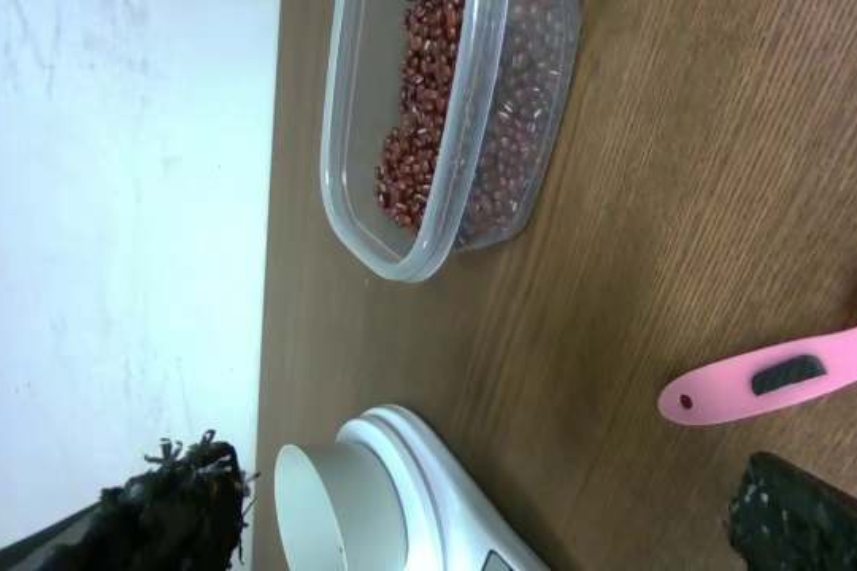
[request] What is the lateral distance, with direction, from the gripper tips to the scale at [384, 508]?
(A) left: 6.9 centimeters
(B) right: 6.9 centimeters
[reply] A
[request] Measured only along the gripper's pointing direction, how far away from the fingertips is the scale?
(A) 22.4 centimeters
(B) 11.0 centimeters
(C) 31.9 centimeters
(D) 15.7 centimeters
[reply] D
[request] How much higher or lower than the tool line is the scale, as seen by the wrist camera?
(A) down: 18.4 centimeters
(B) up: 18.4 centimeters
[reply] A
